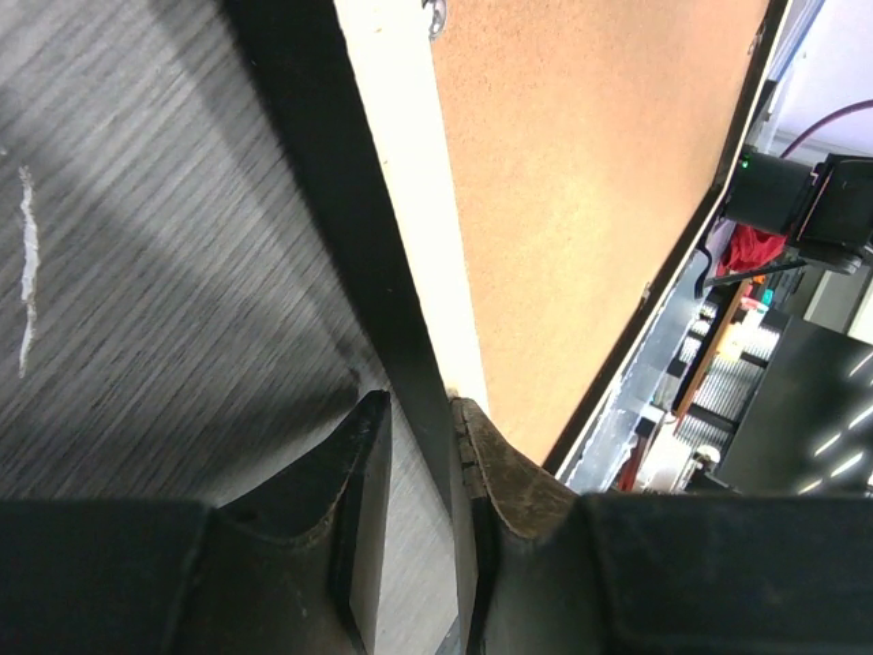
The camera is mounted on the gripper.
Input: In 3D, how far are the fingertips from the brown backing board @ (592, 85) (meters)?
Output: 0.120 meters
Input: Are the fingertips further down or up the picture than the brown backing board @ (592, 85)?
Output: down
